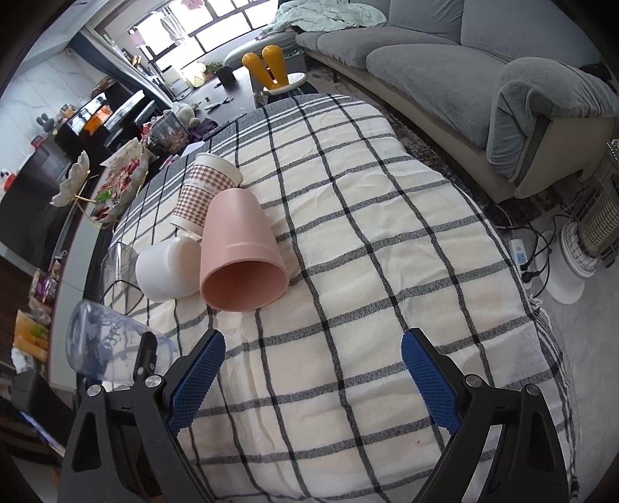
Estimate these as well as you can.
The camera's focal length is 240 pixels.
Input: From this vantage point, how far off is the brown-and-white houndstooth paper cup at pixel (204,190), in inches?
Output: Somewhere near 9.5 in.
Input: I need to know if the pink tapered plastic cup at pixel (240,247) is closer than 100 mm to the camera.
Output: no
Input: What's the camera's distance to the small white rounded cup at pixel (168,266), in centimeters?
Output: About 19.8 cm from the camera.
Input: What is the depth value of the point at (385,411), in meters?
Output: About 0.145 m from the camera.
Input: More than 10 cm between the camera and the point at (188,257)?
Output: yes
